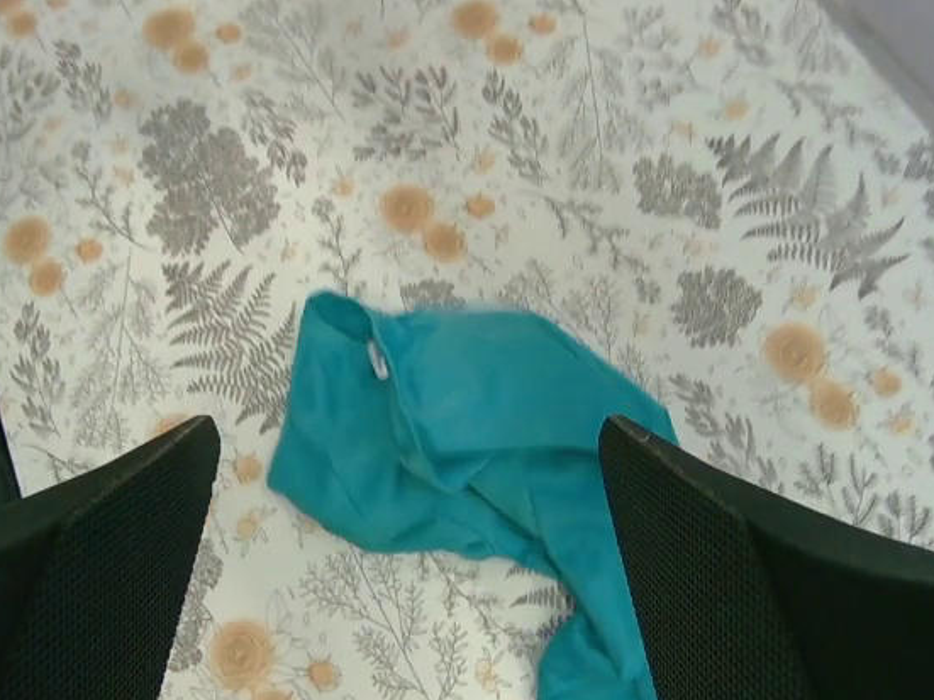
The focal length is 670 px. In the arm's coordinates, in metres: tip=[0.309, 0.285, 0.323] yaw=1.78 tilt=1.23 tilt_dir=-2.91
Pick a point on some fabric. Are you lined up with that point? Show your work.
Fabric: at (465, 455)
Going straight down, the gripper lands at: (448, 534)
Offset right in the picture ≈ 0.012 m
Offset up in the picture ≈ 0.047 m
Picture right, in the arm's axes = (cos(yaw), sin(yaw)) = (cos(1.78), sin(1.78)) = (-0.208, 0.978)
Picture up, in the arm's axes = (-sin(yaw), cos(yaw)) = (-0.978, -0.208)
Move = offset right × picture right + offset up × picture up = 0.012 × (-0.208, 0.978) + 0.047 × (-0.978, -0.208) = (-0.048, 0.002) m
Goal = tip + move = (0.309, 0.285) + (-0.048, 0.002) = (0.261, 0.287) m
Distance to move = √((-0.048)² + 0.002²) = 0.048 m
Lined up (within 0.02 m)? 0.048 ≥ 0.02, so no
